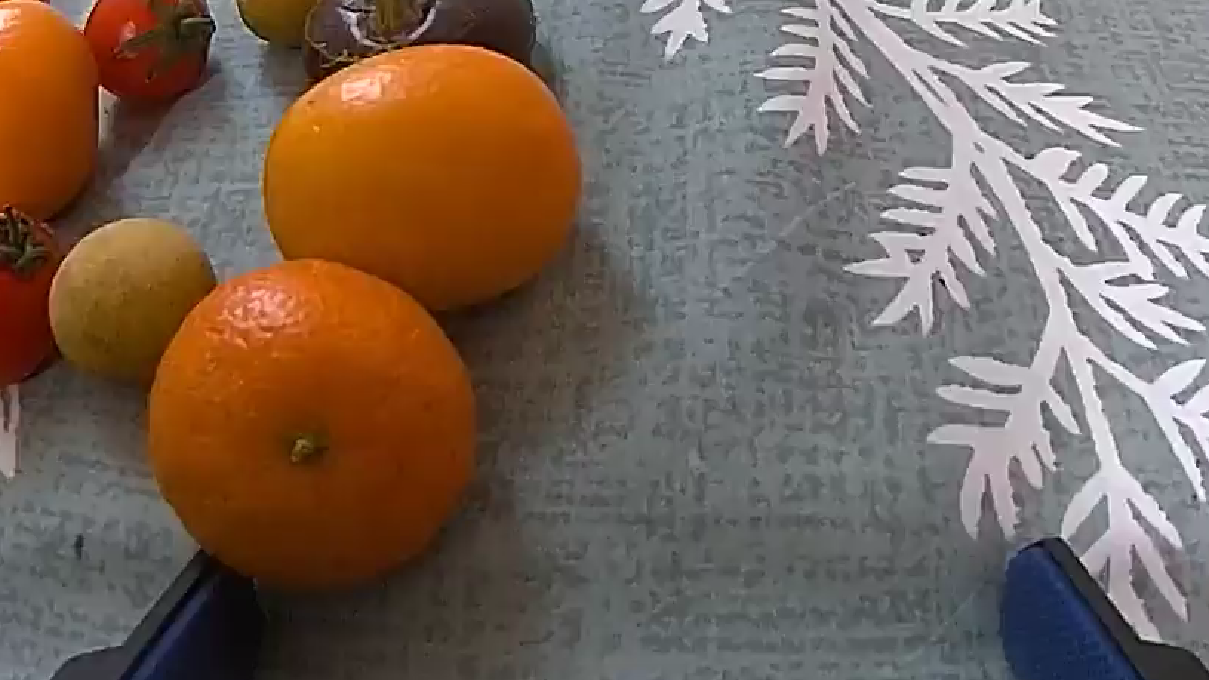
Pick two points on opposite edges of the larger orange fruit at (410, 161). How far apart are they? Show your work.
Actual size ~ 4.3 cm
Edges: (284, 115), (575, 221)
Apparent size = sqrt((575 - 284)**2 + (221 - 115)**2) = 310 px
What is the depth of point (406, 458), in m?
0.096
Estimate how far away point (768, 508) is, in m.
0.114
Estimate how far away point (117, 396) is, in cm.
12.4
